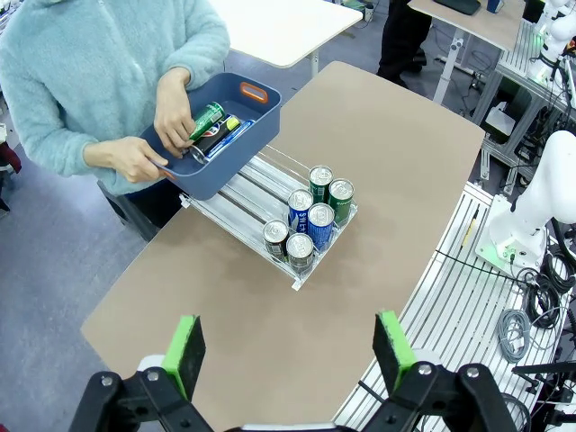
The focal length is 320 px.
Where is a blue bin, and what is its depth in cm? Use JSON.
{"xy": [245, 98], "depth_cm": 73.8}
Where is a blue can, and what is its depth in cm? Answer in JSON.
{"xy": [320, 215], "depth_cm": 62.8}
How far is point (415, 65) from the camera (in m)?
2.32
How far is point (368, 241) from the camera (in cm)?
74.8
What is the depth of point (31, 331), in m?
1.49
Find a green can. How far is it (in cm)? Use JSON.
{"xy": [340, 191], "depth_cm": 65.2}
